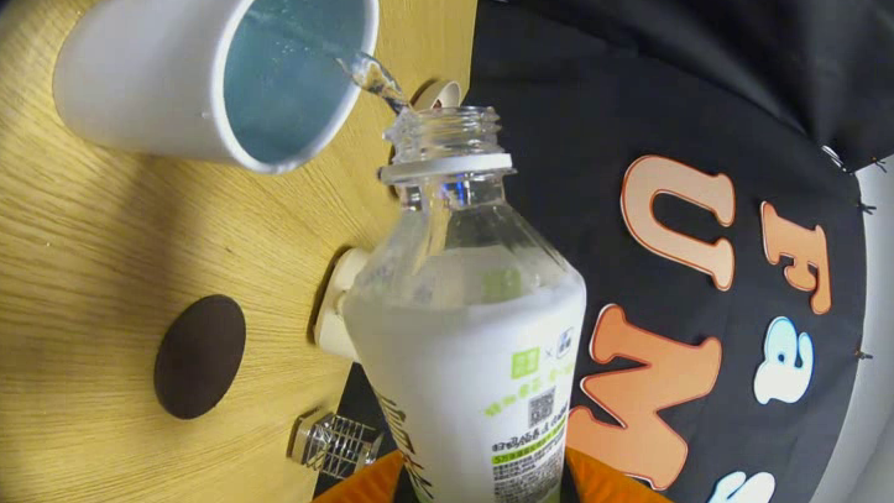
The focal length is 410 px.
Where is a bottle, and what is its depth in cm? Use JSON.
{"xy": [466, 294], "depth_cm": 7.6}
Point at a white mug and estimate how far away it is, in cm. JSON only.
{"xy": [219, 109], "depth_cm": 5.0}
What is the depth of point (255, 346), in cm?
27.4
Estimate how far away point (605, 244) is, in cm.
67.8
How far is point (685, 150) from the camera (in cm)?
75.8
